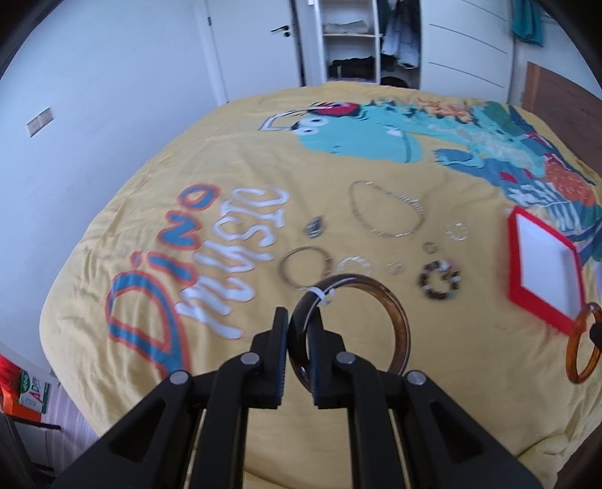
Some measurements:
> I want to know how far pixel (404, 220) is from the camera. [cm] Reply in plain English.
Pixel (404, 220) sits about 34.3 cm away.
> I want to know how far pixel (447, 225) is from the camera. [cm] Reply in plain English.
Pixel (447, 225) sits about 32.9 cm away.
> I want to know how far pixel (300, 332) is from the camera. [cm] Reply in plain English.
Pixel (300, 332) sits about 10.1 cm away.
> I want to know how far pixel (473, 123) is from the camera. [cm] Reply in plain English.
Pixel (473, 123) sits about 61.3 cm away.
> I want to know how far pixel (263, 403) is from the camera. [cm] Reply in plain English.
Pixel (263, 403) sits about 6.2 cm away.
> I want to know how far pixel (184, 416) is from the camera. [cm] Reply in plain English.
Pixel (184, 416) sits about 4.9 cm away.
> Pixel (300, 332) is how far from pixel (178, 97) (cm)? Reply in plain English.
Straight line: 215.3 cm.
